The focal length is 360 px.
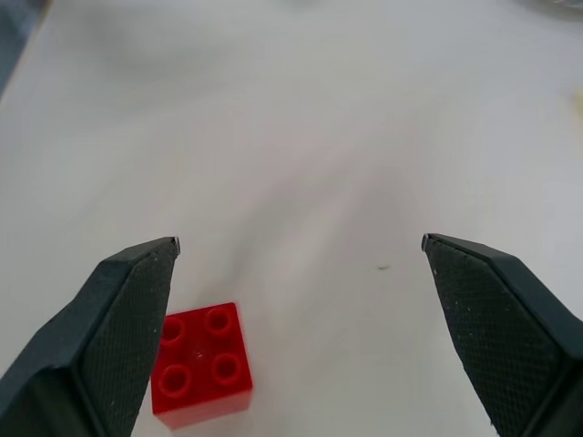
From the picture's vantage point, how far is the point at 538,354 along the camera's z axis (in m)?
0.060

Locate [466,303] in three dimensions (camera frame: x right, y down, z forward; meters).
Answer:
(0.041, 0.020, 0.081)

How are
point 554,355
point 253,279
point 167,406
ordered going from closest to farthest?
point 554,355, point 167,406, point 253,279

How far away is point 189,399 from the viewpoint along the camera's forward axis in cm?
11.6

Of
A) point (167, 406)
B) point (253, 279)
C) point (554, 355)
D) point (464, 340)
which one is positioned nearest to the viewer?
point (554, 355)

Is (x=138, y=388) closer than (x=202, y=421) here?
Yes

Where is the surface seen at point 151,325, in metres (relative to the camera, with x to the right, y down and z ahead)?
(-0.031, 0.025, 0.082)

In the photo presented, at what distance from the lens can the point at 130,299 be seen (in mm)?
71

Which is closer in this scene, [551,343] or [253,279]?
[551,343]

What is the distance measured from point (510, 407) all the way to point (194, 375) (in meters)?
0.093

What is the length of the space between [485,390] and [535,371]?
0.016 m

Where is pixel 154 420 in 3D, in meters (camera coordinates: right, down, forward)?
(-0.053, 0.082, 0.143)

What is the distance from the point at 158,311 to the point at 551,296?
0.083 meters

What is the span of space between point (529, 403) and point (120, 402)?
0.073m

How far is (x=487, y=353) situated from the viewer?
73 mm

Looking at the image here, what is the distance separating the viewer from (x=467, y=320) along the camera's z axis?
8.1 cm

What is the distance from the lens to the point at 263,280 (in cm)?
18.0

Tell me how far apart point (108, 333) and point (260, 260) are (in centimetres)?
12.7

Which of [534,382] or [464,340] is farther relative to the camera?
[464,340]

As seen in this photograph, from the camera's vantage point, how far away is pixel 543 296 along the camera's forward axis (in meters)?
0.065

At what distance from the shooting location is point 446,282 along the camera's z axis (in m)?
0.091

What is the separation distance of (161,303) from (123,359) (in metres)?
0.024

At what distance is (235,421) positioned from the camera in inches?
5.54
